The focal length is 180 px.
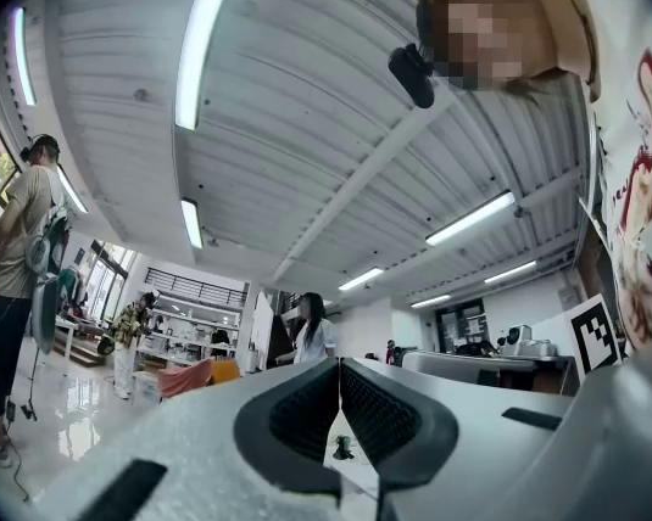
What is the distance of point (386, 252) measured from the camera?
344.9 centimetres

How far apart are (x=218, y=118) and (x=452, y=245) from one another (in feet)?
12.726

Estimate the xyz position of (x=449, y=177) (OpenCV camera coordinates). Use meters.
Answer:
(1.458, -1.026, 1.847)

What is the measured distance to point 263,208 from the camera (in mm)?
2600

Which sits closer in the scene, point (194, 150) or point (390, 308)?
point (194, 150)

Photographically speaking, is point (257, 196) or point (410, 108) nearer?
point (410, 108)

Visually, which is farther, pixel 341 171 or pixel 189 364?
pixel 189 364

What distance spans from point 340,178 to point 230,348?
366.3cm

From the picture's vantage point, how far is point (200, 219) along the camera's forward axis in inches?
110.88

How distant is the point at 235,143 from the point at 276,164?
50.1 centimetres

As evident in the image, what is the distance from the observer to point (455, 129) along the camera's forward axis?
4.462ft

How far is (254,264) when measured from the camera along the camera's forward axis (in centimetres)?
425.5

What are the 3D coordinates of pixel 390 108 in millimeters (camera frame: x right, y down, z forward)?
(555, -1374, 1337)

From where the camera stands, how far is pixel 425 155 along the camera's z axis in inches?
65.85

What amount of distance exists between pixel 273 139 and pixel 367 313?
5.428 meters

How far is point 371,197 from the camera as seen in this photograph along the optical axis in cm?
229.5

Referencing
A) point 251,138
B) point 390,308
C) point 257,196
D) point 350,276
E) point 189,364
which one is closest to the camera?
point 251,138

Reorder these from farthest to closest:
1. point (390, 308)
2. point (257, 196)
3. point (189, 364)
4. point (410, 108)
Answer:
point (390, 308)
point (189, 364)
point (257, 196)
point (410, 108)

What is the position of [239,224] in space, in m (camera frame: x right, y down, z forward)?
(-1.451, -0.610, 2.938)

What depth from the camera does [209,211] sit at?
2651mm

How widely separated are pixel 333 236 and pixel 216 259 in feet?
9.832

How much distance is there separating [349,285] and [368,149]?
106.02 inches

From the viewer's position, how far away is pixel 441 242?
2959 millimetres
